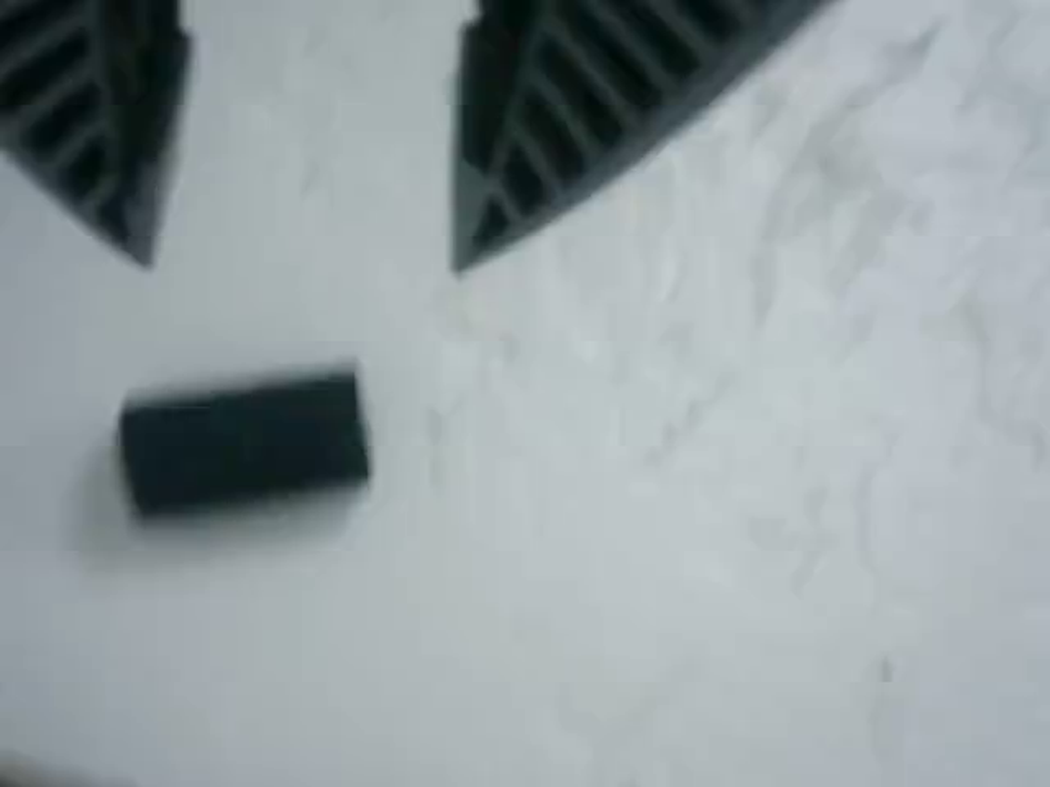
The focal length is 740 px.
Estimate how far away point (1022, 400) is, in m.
0.217
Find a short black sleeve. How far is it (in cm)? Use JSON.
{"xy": [243, 440], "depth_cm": 22.9}
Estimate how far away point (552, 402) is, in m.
0.231
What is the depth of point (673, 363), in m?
0.227
